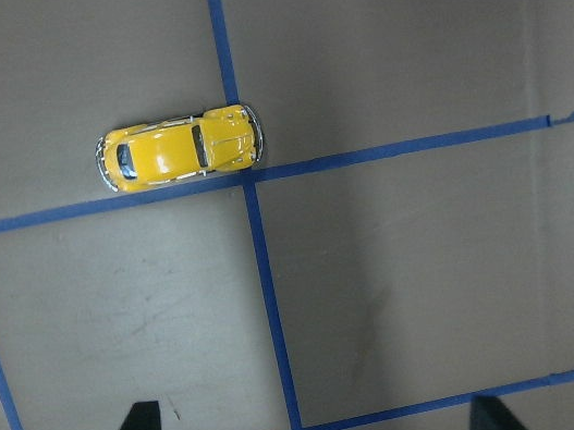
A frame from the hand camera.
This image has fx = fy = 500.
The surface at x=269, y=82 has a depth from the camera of 0.35 metres.
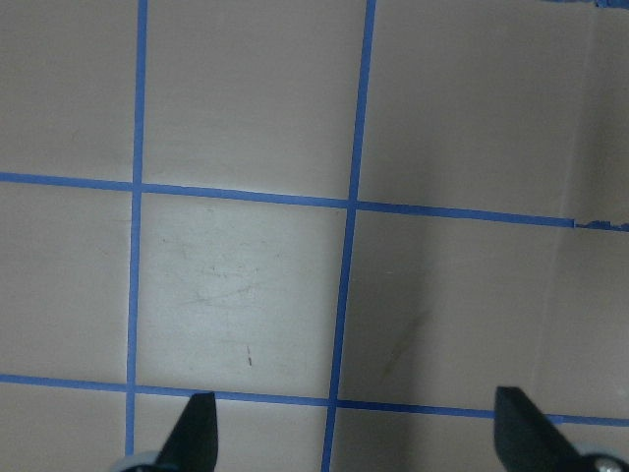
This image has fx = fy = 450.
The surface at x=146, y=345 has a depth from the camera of 0.53 metres.
